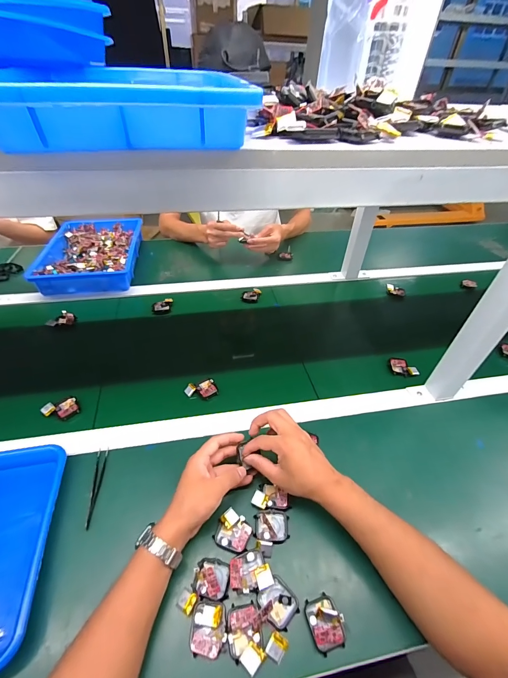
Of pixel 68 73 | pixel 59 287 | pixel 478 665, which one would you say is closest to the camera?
pixel 478 665

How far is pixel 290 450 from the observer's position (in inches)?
15.80

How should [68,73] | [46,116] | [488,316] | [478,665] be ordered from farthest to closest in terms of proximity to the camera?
[488,316] → [68,73] → [478,665] → [46,116]

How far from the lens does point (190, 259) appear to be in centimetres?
94.5

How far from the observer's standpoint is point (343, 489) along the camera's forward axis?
0.389m

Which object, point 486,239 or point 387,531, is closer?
point 387,531

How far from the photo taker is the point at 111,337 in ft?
2.307

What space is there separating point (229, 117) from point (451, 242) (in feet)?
3.825

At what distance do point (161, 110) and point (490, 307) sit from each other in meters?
0.492

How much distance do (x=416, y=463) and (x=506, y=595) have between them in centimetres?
17.8

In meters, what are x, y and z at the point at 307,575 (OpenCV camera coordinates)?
(0.067, 0.298, 0.383)

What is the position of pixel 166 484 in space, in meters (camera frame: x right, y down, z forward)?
(-0.136, 0.227, 0.475)

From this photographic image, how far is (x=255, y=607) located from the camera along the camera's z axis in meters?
0.358

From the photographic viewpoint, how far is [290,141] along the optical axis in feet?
0.997

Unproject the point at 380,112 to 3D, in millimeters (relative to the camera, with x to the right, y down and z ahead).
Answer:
(143, -257, 345)

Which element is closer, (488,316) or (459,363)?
(488,316)

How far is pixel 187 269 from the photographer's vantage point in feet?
2.973

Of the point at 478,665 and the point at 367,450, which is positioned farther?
the point at 367,450

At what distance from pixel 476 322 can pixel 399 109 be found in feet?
1.060

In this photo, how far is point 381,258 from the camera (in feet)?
4.404

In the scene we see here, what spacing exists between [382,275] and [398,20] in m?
0.527

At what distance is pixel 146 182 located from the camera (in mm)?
301

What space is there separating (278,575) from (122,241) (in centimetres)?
94.1
